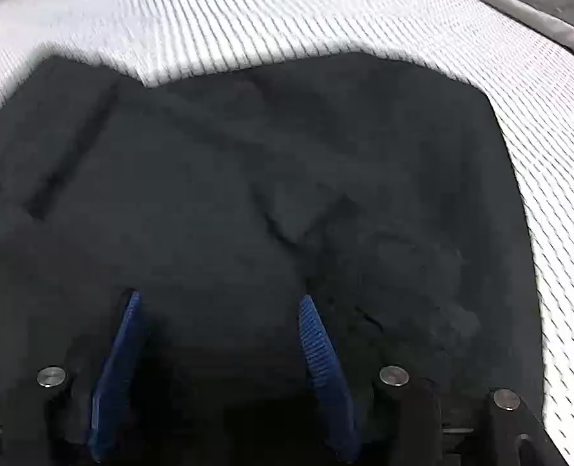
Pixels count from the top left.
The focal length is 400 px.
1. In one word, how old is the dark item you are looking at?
Unknown
2. Depth of the point seen at x=267, y=197 from the viewer? Report lengths in cm.
16 cm
3. Check whether the distance from the camera to the point at x=244, y=329 is below 8.7 cm.
no
4. For the point at x=357, y=455 and the point at x=417, y=242, which is farther from the camera?
the point at x=417, y=242
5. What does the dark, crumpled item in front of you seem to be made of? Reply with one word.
Fabric
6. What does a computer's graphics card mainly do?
Renders images for display
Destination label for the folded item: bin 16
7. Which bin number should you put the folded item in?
It should go in bin 16.
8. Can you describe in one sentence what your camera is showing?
A crumpled black cloth lies on a pale, textured surface, with blue gripper parts and screws visible near the bottom.
9. how about the point at x=118, y=165, is it farther than 13 cm from the camera
yes
